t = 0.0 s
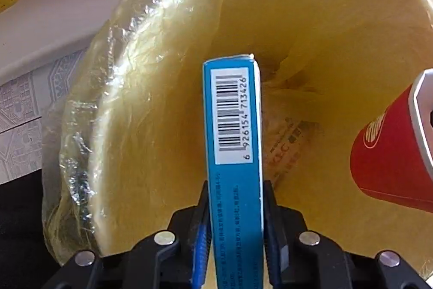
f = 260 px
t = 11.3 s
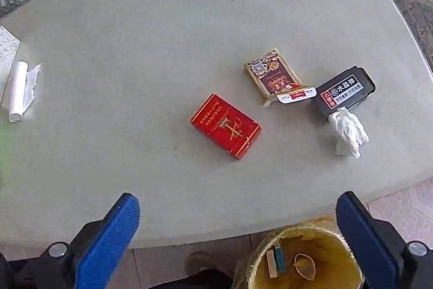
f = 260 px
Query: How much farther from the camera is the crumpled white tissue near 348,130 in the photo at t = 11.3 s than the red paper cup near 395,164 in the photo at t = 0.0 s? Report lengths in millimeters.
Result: 240 mm
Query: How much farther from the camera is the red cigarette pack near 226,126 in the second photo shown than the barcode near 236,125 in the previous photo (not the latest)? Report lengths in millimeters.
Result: 284 mm
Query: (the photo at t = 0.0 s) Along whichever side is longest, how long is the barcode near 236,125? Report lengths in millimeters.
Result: approx. 32 mm
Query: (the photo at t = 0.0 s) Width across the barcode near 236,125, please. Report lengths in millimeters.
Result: approx. 13 mm
